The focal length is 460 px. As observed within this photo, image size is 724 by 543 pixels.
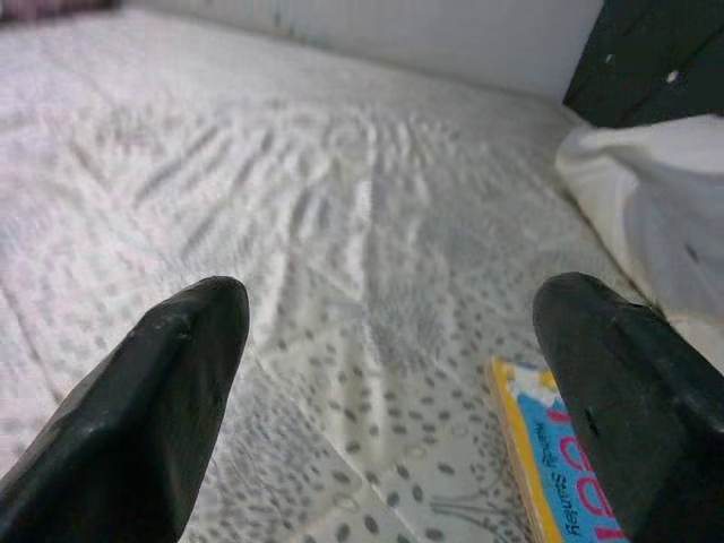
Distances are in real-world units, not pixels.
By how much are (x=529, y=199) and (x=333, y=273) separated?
1.247 feet

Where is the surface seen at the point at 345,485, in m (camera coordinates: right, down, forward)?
(-0.010, 0.109, 0.235)

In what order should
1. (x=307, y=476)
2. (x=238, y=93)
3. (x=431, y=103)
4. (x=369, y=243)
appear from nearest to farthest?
(x=307, y=476)
(x=369, y=243)
(x=238, y=93)
(x=431, y=103)

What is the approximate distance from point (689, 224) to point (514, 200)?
232mm

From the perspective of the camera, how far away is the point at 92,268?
332mm

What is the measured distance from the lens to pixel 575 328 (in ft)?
0.279

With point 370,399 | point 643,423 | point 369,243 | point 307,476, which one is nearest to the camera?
point 643,423

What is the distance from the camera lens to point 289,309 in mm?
340

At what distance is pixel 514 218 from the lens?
578 millimetres

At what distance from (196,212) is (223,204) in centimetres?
3.1

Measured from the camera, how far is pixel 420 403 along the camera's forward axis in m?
0.292

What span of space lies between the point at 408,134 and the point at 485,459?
0.623 metres

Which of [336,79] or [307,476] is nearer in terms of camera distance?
[307,476]

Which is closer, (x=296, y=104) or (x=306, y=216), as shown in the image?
(x=306, y=216)

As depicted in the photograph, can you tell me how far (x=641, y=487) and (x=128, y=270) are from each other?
0.347 meters

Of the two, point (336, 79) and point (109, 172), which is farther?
point (336, 79)

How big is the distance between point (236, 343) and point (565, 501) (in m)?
0.225

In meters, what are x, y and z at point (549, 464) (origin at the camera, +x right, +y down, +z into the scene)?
(0.105, 0.110, 0.263)

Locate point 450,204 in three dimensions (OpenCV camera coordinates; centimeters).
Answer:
(10.5, -8.4, 57.1)

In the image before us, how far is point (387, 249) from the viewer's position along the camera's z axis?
445 millimetres

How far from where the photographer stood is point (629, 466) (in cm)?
7.0

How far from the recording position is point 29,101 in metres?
0.564

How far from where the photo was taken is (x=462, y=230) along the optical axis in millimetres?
516
